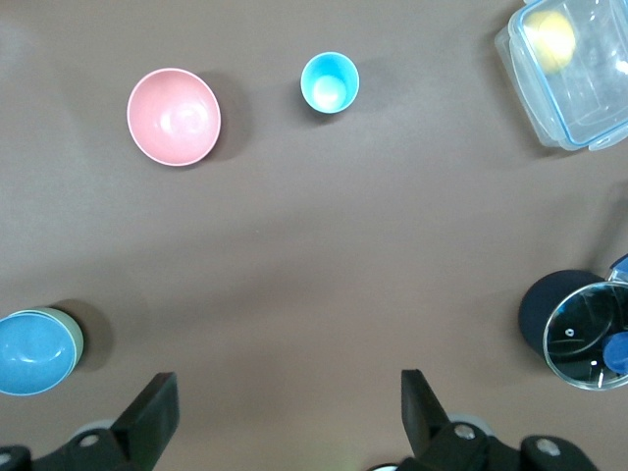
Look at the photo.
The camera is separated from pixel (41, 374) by 25.1in.
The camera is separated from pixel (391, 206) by 23.7in.
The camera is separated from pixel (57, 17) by 22.0in.
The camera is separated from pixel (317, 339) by 25.7in.
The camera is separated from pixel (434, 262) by 24.4in.
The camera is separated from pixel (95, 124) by 23.2in.
